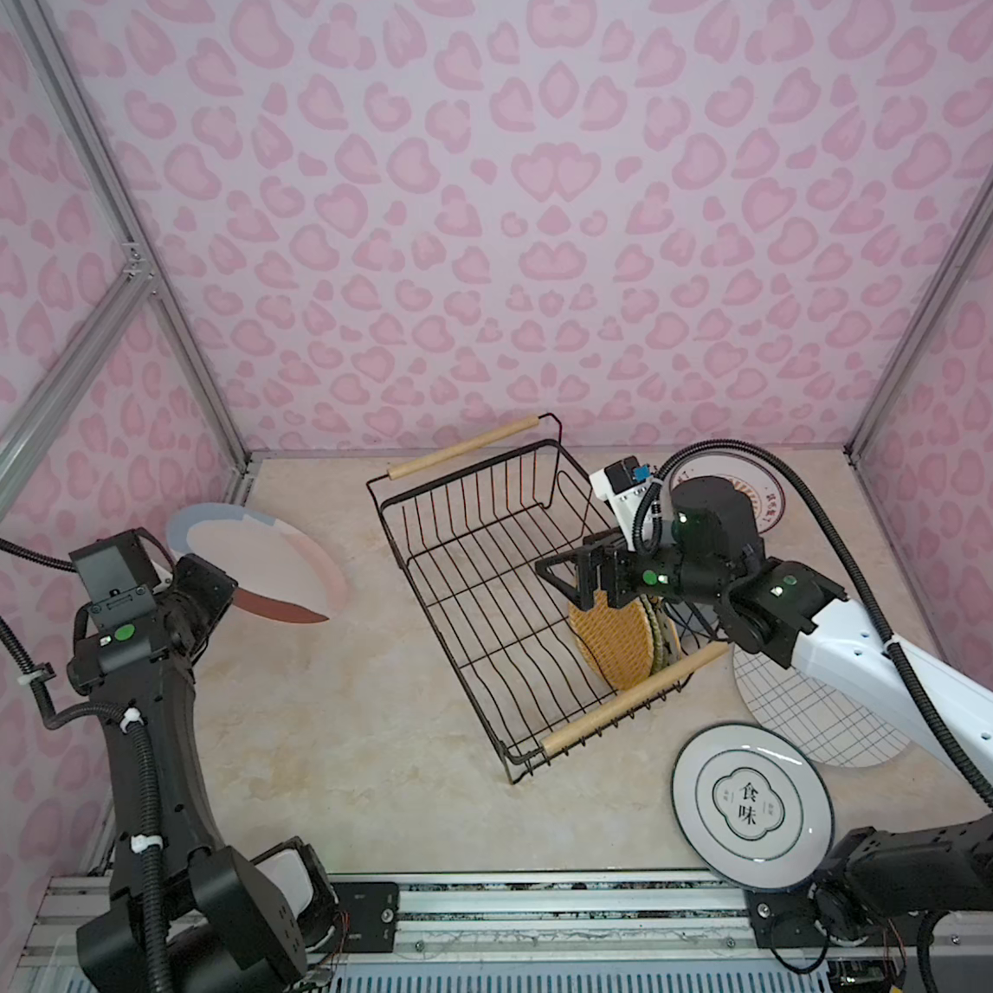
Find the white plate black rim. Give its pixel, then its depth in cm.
(751, 802), 82.5 cm
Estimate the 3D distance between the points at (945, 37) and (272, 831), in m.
1.27
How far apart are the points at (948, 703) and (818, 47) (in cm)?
76.8
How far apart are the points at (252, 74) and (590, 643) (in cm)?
86.0
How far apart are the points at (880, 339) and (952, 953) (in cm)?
86.6
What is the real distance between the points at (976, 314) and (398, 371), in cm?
90.0
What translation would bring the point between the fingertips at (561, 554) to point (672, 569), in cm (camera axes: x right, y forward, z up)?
10.2, -10.2, -0.7
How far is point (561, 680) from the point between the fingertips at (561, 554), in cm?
24.9
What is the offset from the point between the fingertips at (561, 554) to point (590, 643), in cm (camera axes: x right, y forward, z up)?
5.7, 20.2, -14.5
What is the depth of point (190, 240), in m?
0.94
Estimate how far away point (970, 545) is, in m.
0.98
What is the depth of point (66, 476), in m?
0.82
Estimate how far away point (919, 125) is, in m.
0.84
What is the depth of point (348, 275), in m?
0.99
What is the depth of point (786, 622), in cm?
53.0
